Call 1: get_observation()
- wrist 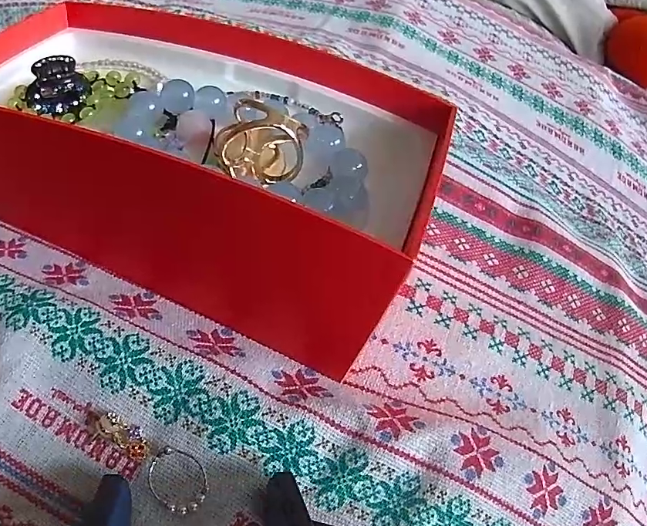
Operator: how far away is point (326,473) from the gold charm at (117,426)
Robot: 59 millimetres
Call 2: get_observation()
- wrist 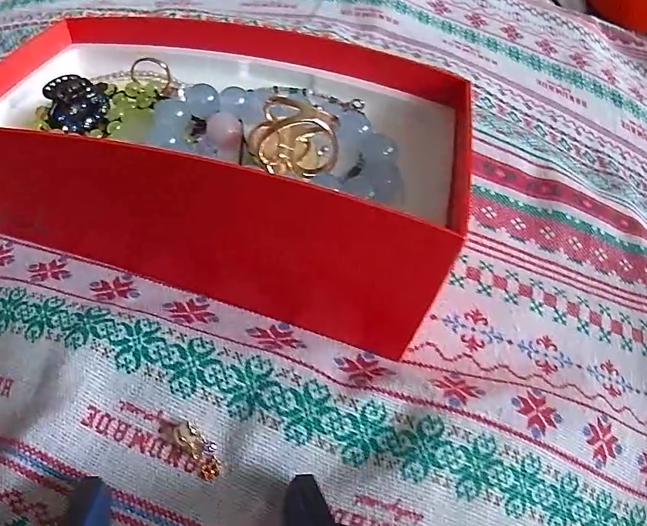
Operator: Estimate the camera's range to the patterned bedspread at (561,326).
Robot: 172 millimetres
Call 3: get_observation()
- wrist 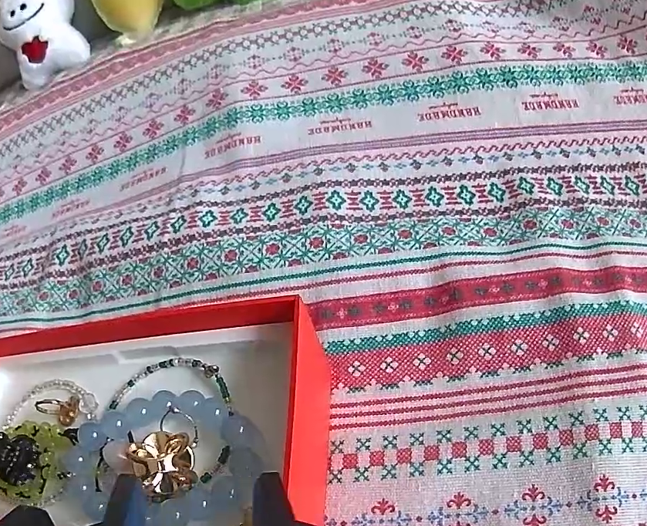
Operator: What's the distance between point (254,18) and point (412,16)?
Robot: 136 millimetres
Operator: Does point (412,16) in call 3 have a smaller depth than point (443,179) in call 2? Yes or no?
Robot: no
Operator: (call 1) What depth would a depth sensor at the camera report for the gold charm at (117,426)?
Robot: 113 millimetres
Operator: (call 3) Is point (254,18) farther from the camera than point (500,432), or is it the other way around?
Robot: point (254,18)
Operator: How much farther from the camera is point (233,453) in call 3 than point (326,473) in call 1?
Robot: 37 millimetres
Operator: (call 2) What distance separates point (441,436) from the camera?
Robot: 127 millimetres
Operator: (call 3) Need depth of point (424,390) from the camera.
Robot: 197 millimetres
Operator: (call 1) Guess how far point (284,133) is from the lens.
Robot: 146 millimetres
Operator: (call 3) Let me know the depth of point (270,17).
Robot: 372 millimetres
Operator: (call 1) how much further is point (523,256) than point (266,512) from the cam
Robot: 106 millimetres
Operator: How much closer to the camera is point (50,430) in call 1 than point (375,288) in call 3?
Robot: 119 millimetres
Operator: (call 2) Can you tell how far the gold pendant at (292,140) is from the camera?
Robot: 147 millimetres
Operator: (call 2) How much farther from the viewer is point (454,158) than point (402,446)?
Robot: 26 millimetres
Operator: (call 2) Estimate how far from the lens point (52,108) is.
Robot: 144 millimetres
